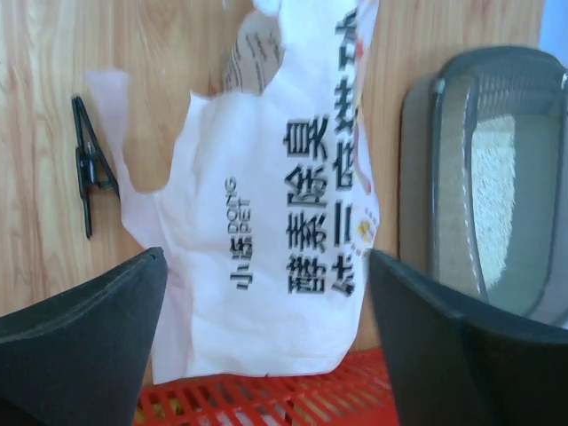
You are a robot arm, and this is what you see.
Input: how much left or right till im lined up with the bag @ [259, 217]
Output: 0.001 metres right
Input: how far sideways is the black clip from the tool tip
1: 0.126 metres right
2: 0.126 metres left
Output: 2
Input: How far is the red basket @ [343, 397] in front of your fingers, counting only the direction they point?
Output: 0.007 metres
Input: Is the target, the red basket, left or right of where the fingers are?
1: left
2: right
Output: 2
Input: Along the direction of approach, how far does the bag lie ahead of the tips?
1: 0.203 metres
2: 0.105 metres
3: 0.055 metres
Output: 3
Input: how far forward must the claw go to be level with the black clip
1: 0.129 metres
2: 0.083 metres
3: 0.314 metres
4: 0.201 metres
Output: 1
